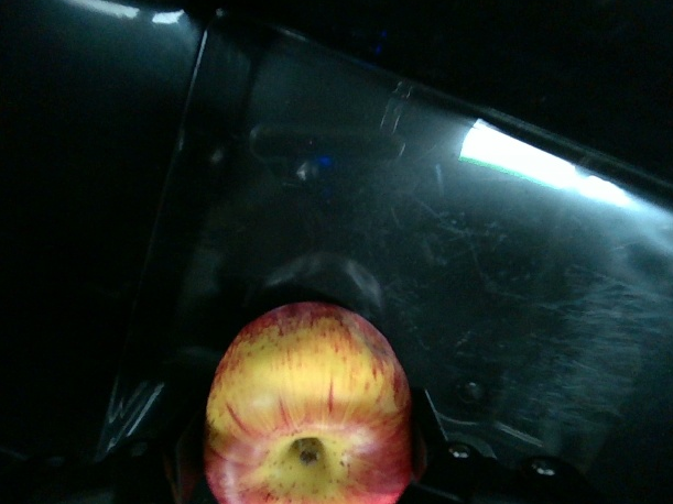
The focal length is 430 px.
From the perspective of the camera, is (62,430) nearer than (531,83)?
No

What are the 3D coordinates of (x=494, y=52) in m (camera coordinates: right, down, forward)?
(0.057, -0.072, 0.154)

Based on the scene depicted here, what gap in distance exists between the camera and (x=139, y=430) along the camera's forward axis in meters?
0.189

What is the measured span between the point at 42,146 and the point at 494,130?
173mm

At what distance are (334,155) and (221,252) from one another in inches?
2.31

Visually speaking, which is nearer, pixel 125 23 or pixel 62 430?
pixel 125 23

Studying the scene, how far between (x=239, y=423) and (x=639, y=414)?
7.00 inches

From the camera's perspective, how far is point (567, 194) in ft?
0.543

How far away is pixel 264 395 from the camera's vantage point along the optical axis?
11.8 centimetres

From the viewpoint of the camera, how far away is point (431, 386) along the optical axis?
0.604ft

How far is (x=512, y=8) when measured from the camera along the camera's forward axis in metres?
0.150

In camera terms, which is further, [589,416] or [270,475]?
[589,416]

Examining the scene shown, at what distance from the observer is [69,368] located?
0.185m

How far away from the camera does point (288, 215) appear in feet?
0.552

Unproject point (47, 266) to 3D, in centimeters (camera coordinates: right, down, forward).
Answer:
(-12.0, 0.6, 17.6)

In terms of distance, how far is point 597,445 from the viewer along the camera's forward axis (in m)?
0.191

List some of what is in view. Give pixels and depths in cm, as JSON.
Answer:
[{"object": "box floor", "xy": [477, 287], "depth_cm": 17.5}, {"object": "apple", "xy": [307, 419], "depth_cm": 11.6}]

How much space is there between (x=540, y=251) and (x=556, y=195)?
0.075 ft
